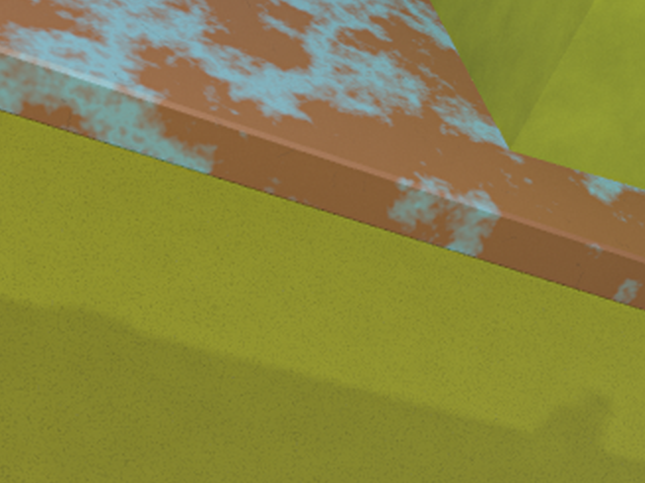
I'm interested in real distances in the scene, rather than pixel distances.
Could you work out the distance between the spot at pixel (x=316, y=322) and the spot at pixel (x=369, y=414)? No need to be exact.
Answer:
About 0.19 metres.
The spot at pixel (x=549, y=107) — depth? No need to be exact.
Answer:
About 0.68 metres.
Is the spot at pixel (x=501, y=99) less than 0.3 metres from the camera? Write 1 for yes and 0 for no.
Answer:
0
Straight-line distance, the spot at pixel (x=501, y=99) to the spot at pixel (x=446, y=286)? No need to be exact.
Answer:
About 1.52 metres.
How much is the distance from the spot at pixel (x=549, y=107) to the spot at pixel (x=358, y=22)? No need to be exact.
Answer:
About 0.13 metres.
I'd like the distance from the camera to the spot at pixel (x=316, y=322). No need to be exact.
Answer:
About 1.97 metres.
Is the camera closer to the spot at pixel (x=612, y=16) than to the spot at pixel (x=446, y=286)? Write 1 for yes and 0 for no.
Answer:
1
